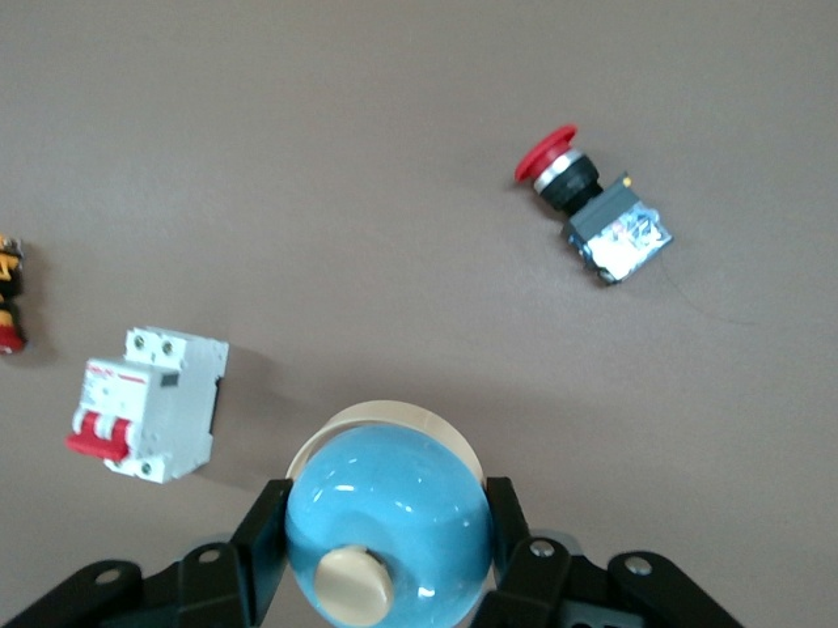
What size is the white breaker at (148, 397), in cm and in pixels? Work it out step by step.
Real span ≈ 7.7 cm
Opposite edges: (132, 475), (163, 330)
Span in the image = √((163 - 132)² + (475 - 330)²) = 148 px
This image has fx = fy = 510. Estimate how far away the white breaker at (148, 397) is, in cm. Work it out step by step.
Depth = focal length · real span / span in the image = 510 · 7.7 / 148 = 26.5 cm
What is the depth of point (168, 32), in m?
0.321
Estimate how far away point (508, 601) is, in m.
0.090
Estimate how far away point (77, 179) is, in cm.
32.8
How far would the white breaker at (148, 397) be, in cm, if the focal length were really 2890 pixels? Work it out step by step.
Depth = focal length · real span / span in the image = 2890 · 7.7 / 148 = 150.4 cm
